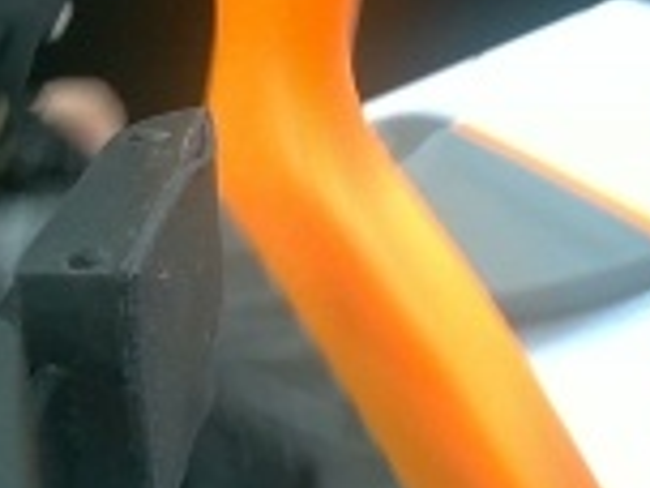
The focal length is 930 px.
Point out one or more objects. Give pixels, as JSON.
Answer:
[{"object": "handle", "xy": [335, 143]}]

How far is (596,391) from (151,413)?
274 millimetres

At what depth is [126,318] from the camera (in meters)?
0.076

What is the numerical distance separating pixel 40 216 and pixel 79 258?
123 mm

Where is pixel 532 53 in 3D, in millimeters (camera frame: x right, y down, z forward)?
(128, -117, 559)

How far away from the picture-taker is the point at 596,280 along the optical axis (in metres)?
0.351

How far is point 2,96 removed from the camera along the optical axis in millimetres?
201

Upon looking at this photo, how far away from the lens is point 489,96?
522 mm

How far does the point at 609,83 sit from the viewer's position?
0.505m

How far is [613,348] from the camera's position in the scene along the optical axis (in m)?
0.342

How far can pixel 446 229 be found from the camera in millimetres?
425

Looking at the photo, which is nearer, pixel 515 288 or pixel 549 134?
pixel 515 288

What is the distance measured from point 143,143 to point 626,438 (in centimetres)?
25.0

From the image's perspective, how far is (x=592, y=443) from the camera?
309 millimetres

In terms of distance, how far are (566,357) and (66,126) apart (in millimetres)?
210

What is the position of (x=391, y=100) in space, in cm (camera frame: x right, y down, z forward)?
(3.9, -8.3, 53.1)
